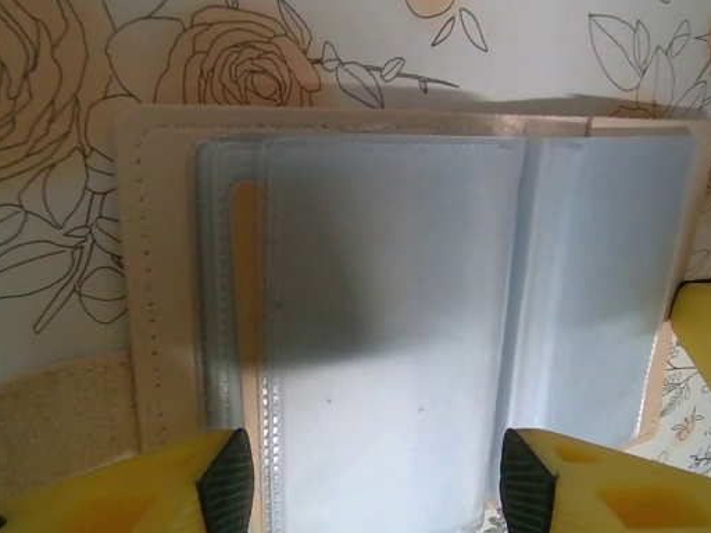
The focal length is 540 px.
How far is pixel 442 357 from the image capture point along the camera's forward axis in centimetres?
11.9

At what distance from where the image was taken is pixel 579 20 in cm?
12.3

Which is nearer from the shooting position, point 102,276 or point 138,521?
point 138,521

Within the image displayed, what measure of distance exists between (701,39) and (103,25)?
0.494 ft

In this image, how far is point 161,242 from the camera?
9.3 centimetres

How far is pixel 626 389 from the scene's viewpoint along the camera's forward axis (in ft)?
0.523

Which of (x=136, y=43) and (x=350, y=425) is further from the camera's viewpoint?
(x=350, y=425)

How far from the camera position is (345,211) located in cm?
9.9

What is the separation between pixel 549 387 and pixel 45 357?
114 mm

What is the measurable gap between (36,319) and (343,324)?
0.172 ft

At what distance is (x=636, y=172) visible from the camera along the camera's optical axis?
135mm

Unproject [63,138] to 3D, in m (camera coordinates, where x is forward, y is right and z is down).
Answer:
(0.083, -0.045, -0.020)

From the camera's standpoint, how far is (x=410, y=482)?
0.128m

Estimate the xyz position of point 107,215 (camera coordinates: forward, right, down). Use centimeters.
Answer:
(8.8, -4.0, -0.8)

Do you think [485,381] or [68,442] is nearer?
[68,442]

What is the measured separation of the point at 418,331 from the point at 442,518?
0.183 feet

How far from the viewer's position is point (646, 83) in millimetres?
139

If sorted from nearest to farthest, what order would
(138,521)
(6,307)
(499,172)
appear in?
(138,521), (6,307), (499,172)

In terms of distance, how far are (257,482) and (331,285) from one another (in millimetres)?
44

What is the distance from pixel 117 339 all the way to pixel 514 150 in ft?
0.282

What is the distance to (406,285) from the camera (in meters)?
0.109

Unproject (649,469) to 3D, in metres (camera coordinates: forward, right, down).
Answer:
(0.072, 0.039, 0.027)

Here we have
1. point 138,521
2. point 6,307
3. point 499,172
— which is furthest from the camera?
point 499,172
